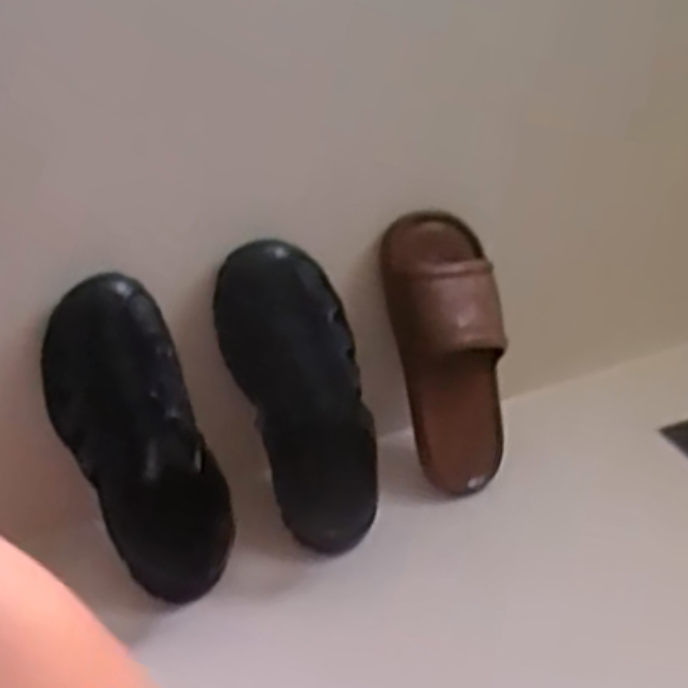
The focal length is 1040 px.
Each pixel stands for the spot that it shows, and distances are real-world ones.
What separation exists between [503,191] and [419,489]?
1.095 ft

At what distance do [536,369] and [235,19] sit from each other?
3.150 ft

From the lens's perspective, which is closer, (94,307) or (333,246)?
(94,307)

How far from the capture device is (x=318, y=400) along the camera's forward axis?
933 mm

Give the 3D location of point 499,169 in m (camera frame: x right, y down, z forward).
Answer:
(0.158, -0.177, 1.083)

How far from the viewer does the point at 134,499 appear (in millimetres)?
874

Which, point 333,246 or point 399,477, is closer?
point 333,246

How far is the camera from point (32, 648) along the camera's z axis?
33.0 centimetres

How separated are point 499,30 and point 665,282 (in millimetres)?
501

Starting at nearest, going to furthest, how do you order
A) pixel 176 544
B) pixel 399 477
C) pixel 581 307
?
pixel 176 544, pixel 399 477, pixel 581 307

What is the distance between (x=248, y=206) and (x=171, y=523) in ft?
0.92

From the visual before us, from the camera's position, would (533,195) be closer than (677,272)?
Yes

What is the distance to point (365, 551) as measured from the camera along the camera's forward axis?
1077 millimetres

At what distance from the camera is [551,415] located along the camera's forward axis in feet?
3.90

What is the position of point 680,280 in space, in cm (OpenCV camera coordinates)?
(39.0, -7.3, 123.3)

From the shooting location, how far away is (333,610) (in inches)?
41.42

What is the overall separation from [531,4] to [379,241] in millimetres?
311

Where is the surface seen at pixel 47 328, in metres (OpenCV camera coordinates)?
(-0.268, -0.013, 0.935)

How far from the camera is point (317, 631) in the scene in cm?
103.5

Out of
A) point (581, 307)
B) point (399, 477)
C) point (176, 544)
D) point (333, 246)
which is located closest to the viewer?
point (176, 544)

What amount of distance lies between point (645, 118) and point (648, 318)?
0.41m

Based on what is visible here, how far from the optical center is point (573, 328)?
133.6cm

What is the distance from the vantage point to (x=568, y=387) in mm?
1228
